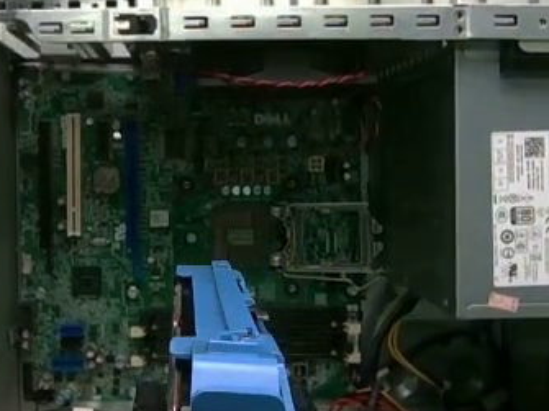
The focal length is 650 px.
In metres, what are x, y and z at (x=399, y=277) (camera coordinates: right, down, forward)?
(0.077, 0.045, 0.427)

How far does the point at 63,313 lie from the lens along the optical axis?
45.1cm

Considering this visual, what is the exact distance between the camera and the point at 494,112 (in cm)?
33.8

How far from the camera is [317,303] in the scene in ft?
1.565

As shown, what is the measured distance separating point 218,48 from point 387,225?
0.185m

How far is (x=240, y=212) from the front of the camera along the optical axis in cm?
46.3

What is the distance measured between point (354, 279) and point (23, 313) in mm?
236

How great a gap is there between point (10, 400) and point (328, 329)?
0.224 m

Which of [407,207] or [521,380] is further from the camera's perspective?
[521,380]

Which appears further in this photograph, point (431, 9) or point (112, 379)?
point (112, 379)

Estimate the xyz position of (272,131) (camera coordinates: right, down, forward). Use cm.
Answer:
(-0.2, -5.3, 46.3)

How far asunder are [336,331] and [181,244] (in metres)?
0.126

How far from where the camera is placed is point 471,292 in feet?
1.124

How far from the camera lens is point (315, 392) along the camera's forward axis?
0.484 metres

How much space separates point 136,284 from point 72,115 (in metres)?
0.127

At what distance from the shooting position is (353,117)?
0.471m

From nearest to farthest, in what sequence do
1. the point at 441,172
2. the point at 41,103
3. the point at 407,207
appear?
the point at 441,172 → the point at 407,207 → the point at 41,103

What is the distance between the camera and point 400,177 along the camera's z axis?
1.372ft

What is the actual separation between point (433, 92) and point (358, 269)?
0.471ft

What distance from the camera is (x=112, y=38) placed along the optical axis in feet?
0.960

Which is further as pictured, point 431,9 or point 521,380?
point 521,380

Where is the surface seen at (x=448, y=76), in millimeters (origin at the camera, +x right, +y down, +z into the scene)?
(88, -66, 341)

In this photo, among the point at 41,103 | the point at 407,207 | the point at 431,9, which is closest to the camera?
the point at 431,9
